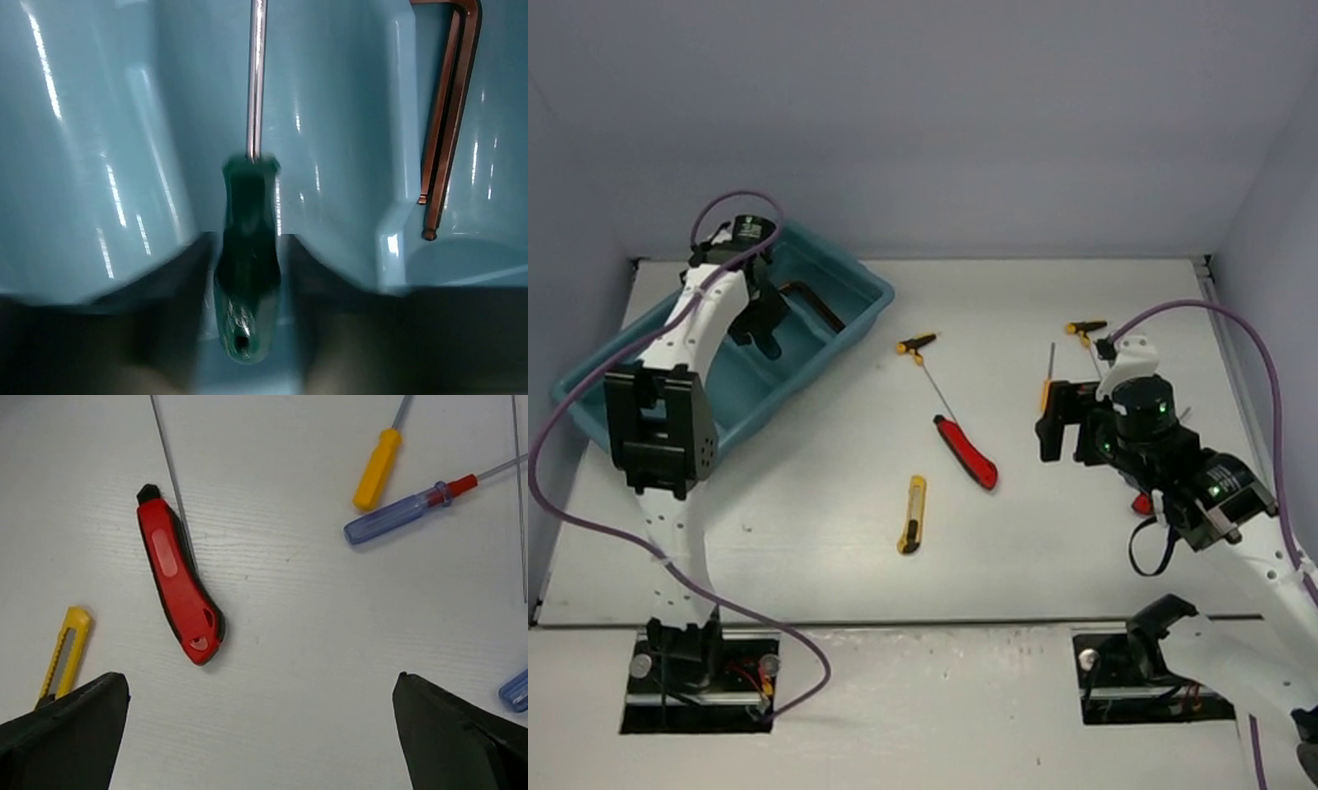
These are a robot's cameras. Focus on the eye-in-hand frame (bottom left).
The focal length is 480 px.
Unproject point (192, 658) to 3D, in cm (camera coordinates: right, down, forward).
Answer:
(-5.3, 4.9, 35.3)

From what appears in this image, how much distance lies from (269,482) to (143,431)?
0.401 ft

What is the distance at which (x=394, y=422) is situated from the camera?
0.384m

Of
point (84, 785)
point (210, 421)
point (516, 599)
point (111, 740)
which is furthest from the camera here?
point (210, 421)

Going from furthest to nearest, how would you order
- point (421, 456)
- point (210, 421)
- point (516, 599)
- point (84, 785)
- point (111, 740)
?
1. point (210, 421)
2. point (421, 456)
3. point (516, 599)
4. point (111, 740)
5. point (84, 785)

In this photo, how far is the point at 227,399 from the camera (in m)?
0.414

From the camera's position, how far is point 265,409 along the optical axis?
40.6 cm

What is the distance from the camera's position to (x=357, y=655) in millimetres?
353

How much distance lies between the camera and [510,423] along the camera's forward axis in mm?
372

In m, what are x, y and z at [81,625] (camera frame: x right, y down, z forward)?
(-0.147, 0.027, 0.383)

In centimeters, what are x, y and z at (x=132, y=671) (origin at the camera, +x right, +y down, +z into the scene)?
(-10.4, 6.3, 37.7)

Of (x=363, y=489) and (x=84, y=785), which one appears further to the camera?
(x=363, y=489)

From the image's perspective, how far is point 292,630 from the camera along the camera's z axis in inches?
14.35

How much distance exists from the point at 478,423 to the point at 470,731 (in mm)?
347

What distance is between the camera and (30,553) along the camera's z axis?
41.3 centimetres

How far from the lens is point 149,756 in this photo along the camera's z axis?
361 millimetres

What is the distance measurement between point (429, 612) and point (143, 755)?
0.792 feet

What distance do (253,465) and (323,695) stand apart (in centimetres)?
19.2

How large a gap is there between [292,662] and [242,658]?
1.51 inches

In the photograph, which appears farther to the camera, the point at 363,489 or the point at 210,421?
the point at 210,421

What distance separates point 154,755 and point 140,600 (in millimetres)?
123

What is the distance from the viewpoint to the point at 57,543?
0.411 meters

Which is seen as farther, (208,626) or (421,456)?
(421,456)
